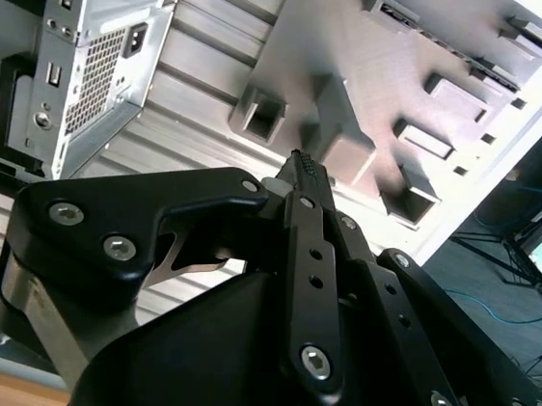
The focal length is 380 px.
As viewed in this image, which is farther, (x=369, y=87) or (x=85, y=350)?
(x=369, y=87)

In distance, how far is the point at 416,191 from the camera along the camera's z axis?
347 millimetres

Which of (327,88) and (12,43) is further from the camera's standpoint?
(327,88)

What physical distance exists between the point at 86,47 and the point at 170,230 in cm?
13.6

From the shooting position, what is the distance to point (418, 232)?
42.7cm

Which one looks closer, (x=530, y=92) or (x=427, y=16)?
(x=427, y=16)

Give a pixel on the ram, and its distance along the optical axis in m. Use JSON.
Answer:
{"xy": [441, 40], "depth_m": 0.305}

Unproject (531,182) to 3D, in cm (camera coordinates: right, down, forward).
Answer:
(89.6, -7.0, 128.7)

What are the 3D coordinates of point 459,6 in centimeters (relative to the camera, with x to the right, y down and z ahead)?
(15.1, -15.7, 29.9)

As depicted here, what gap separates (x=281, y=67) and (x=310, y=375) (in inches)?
12.09

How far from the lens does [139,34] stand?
0.979 ft

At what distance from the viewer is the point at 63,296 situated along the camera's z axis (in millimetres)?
75

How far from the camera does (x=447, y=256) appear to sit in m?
1.48

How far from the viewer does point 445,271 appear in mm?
1527

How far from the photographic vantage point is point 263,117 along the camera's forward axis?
0.35m

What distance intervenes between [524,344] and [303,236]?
213.5 cm

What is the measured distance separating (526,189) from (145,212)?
1.51 metres

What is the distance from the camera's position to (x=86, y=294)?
73 mm
